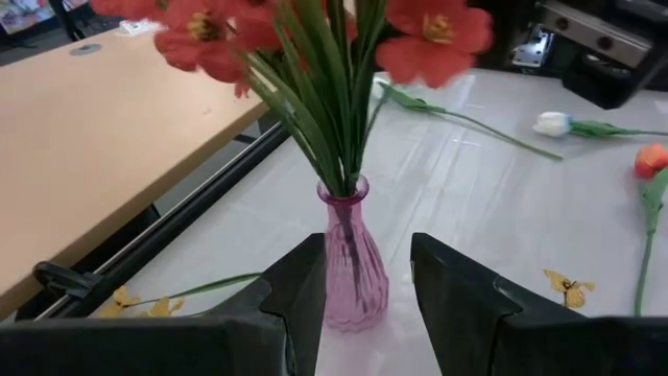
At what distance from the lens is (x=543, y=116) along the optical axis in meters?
0.50

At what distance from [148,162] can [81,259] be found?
0.521 feet

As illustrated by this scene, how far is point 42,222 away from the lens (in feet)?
1.33

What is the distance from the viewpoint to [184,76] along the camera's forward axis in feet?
2.35

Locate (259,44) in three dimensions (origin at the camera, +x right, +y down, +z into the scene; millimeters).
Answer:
(-27, -50, 115)

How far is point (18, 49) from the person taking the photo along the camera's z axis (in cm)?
387.5

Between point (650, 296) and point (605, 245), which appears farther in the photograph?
point (605, 245)

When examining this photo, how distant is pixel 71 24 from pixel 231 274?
153.68 inches

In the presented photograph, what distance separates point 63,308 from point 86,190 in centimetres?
18.4

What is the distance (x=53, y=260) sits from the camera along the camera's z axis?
364mm

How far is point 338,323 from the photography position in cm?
29.4

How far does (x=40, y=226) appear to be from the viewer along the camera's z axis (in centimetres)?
40.1

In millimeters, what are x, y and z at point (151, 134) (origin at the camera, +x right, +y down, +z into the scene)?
(-303, -93, 549)

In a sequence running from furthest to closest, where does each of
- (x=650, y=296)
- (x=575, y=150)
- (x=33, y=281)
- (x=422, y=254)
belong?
(x=575, y=150) > (x=33, y=281) > (x=650, y=296) > (x=422, y=254)

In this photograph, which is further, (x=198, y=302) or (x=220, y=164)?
(x=220, y=164)

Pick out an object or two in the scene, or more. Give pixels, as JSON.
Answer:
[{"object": "pink vase", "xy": [350, 274]}]

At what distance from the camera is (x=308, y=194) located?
45.0cm

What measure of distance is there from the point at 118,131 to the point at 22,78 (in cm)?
43.7
